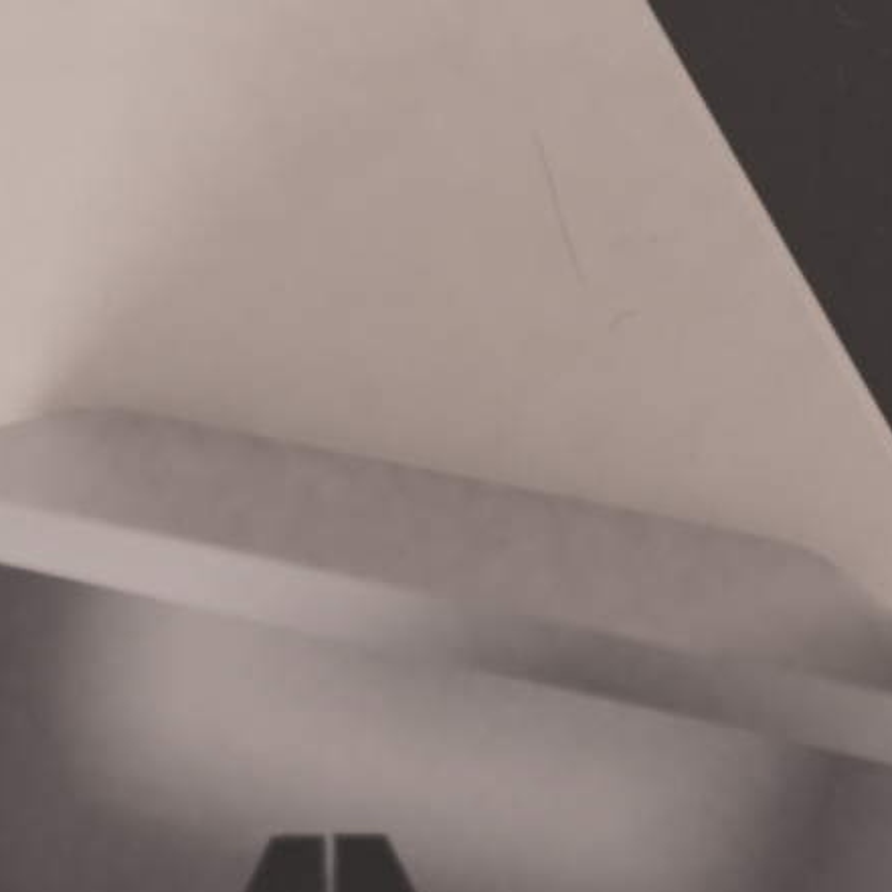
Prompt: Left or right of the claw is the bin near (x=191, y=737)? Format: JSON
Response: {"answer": "left"}

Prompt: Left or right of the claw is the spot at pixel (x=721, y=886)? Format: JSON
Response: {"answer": "right"}

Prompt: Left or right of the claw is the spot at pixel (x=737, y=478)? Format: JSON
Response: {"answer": "right"}

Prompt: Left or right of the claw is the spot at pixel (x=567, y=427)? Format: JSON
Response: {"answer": "right"}

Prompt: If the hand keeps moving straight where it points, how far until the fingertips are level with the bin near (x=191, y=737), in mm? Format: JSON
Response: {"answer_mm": 47}

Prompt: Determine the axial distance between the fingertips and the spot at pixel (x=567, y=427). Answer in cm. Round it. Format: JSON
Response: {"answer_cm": 5}

